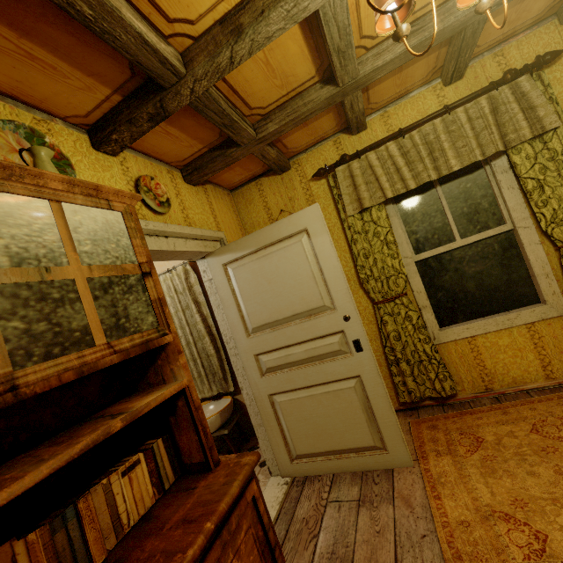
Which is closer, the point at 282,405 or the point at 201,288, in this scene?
the point at 282,405

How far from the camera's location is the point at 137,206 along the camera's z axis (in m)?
1.93

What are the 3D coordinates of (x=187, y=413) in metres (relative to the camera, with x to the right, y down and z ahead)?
(-0.41, 0.57, 1.22)

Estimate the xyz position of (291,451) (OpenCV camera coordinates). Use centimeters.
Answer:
(9, 148, 244)

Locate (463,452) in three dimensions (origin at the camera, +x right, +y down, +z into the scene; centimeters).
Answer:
(133, 125, 206)

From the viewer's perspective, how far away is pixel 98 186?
3.60ft

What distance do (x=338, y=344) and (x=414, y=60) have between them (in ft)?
7.54

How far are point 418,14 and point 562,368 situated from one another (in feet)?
9.67

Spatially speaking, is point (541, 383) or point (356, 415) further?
point (541, 383)

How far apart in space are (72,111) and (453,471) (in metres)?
3.29

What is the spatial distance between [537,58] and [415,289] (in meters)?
2.02

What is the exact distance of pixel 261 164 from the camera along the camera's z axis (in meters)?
3.01

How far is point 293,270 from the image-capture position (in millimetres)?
2275

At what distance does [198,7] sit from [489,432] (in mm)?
3251

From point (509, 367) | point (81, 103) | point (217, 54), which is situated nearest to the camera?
point (217, 54)

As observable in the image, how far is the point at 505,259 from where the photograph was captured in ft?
8.41

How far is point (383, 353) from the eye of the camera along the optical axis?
2914 mm

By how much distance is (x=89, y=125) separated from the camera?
1.73 metres

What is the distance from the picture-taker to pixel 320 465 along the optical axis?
2.34 meters

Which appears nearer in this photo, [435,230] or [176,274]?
[435,230]

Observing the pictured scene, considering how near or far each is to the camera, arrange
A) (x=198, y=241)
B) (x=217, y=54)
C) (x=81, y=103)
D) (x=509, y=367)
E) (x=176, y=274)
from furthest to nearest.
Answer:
1. (x=176, y=274)
2. (x=509, y=367)
3. (x=198, y=241)
4. (x=81, y=103)
5. (x=217, y=54)

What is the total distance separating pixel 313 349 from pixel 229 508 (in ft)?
4.59

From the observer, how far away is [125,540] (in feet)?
3.09
